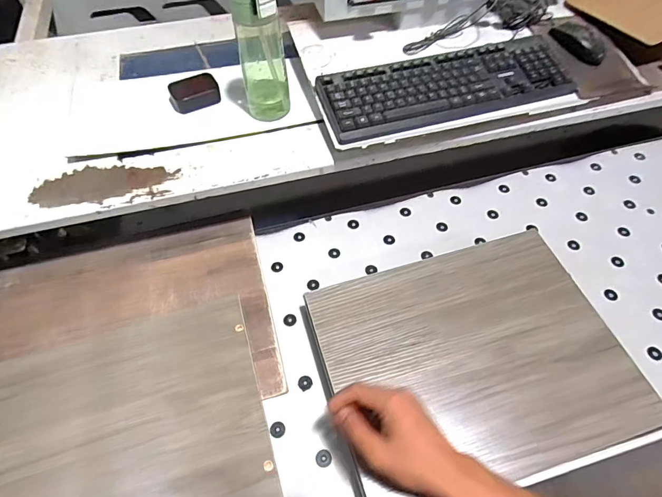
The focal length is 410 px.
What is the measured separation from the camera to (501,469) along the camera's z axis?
477 millimetres

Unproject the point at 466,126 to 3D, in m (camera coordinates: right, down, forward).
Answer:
(0.224, -0.203, 0.682)

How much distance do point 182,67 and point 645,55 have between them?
2.837ft

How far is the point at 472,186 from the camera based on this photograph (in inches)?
30.80

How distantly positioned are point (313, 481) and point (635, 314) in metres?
0.545

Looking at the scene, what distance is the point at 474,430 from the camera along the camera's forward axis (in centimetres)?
49.7

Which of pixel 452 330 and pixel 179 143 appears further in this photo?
pixel 179 143

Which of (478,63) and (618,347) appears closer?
(618,347)

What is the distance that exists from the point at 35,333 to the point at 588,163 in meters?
1.023

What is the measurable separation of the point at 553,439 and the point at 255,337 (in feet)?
1.343

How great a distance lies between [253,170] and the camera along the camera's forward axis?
0.642 meters

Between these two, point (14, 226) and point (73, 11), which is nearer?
point (14, 226)

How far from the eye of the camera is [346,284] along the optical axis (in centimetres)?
60.4

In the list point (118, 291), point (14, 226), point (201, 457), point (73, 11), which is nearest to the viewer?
point (201, 457)

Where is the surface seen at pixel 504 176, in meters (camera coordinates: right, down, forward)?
(0.336, -0.139, 0.799)

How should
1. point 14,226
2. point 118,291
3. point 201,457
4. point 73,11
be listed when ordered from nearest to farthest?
point 201,457
point 14,226
point 118,291
point 73,11

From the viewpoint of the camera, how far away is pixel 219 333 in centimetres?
60.2

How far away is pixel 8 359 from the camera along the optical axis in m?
0.593

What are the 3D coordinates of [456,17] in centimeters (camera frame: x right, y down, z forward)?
(22.9, -42.3, 75.3)

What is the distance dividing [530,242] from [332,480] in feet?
1.485

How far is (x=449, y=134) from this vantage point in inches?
26.91

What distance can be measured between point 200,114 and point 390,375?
0.526m

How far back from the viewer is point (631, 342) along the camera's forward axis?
2.045 ft
